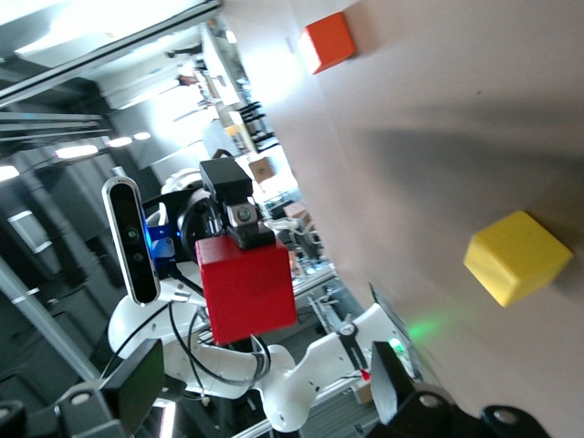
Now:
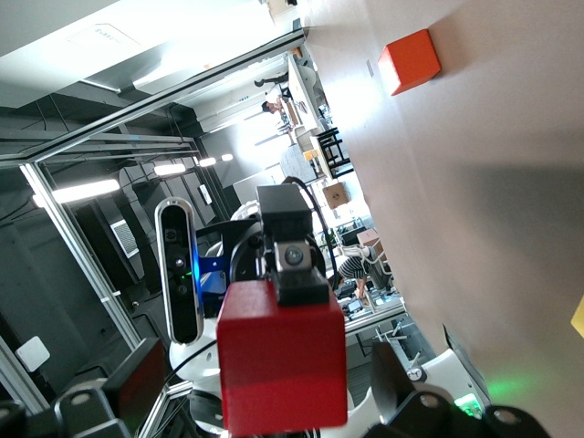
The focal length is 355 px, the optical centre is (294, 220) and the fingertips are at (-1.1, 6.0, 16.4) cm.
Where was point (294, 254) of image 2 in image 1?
[243, 212]
